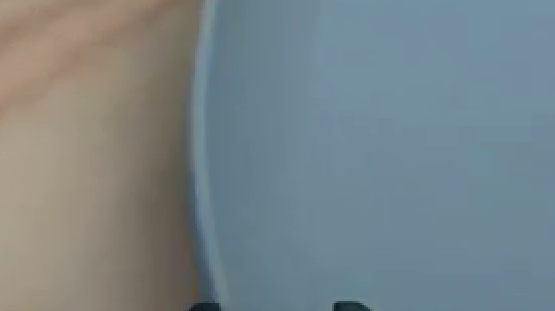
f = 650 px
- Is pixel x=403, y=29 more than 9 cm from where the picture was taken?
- Yes
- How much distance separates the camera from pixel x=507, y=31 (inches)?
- 7.7 in
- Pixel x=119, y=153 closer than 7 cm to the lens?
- No
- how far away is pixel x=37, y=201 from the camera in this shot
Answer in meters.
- 0.127 m
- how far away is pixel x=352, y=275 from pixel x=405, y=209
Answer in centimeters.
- 2.3 cm
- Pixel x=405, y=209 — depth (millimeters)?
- 158 mm
